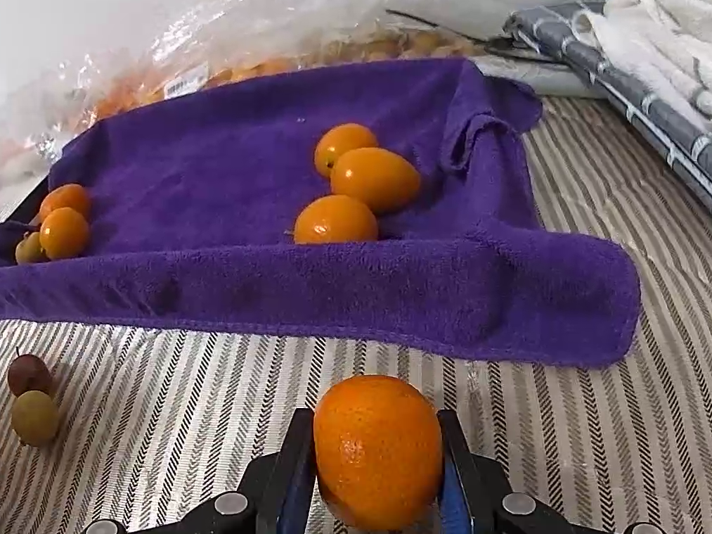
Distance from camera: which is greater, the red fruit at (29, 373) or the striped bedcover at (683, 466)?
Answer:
red fruit
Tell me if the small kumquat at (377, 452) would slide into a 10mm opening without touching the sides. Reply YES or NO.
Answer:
NO.
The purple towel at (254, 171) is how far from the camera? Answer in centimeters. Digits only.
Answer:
24.9
